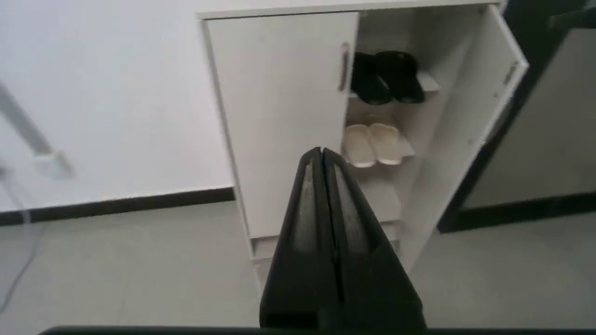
| the slippers breadth (cm) | 9.9 |
| Euclidean distance the cabinet to the slippers (cm) | 43.0 |
| farther object (the cabinet | the slippers) | slippers |
